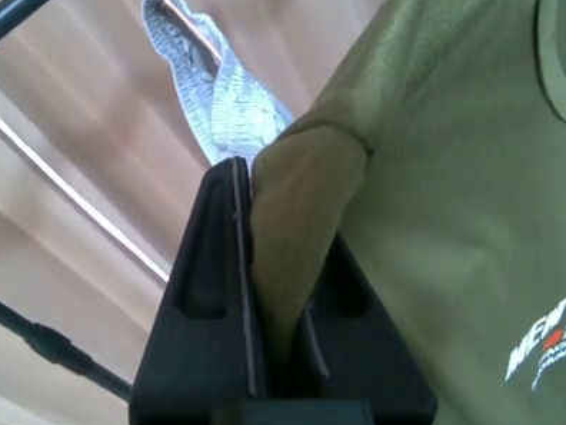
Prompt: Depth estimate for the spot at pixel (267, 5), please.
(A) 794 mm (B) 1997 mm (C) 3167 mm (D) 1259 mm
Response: A

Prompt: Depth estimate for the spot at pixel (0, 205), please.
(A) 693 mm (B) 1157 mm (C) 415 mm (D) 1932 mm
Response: A

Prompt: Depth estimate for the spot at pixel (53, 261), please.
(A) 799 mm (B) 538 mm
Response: A

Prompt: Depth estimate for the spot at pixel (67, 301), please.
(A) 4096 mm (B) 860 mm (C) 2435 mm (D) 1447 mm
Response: B

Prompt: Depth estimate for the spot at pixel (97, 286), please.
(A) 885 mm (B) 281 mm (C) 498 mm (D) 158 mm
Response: A

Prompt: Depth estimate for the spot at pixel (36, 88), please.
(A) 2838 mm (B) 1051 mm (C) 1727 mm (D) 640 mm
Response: D

